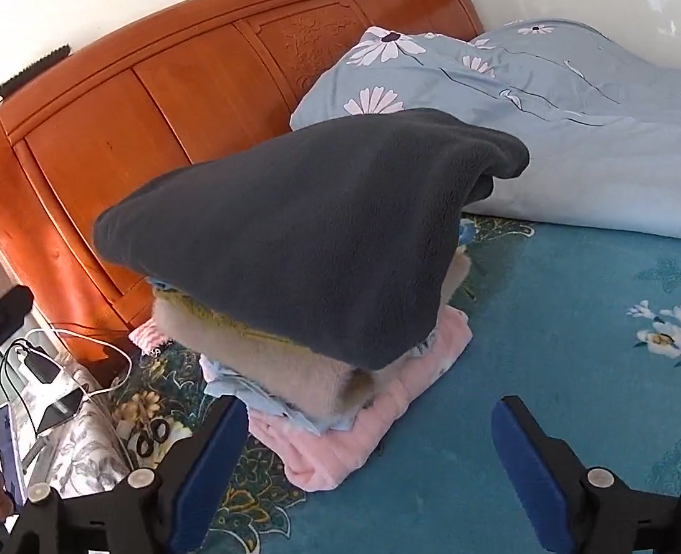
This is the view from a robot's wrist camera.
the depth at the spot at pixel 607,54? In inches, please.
About 33.9 in from the camera.
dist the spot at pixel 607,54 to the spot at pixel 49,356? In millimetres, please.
1685 mm or so.
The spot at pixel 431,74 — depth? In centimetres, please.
70.0 cm.
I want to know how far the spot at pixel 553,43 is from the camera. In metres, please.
Estimated at 0.849 m.
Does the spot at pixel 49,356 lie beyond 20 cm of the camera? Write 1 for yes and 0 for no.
1
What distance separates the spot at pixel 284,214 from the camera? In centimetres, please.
That's 20.1 cm.
